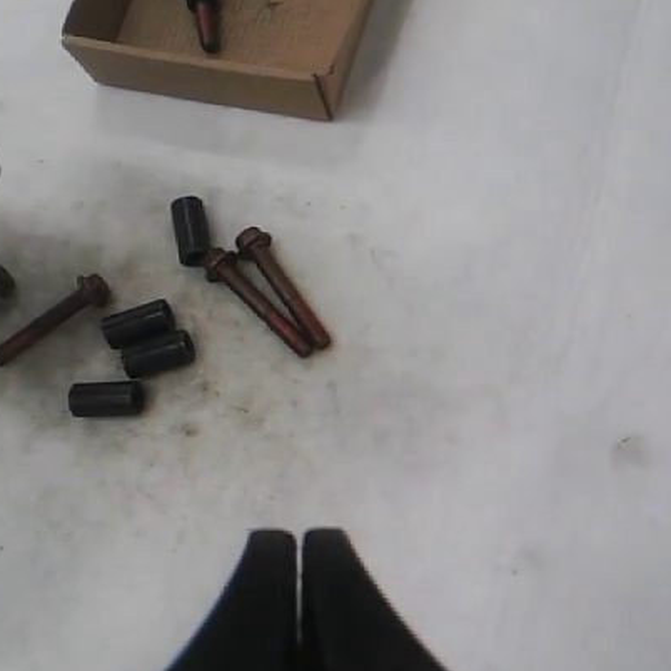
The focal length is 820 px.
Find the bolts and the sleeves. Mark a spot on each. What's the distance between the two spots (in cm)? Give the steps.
Bolts: at (284, 289), depth ≈ 41.2 cm
Sleeves: at (141, 321), depth ≈ 41.9 cm
Gap across the image ≈ 7.5 cm
Depth gap = 41.9 - 41.2 = 0.7 cm
Straight-line distance = √(gap across the image² + depth gap²) = √(7.5² + 0.7²) = 7.5 cm
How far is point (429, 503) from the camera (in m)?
0.375
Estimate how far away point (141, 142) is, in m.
0.470
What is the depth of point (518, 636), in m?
0.351
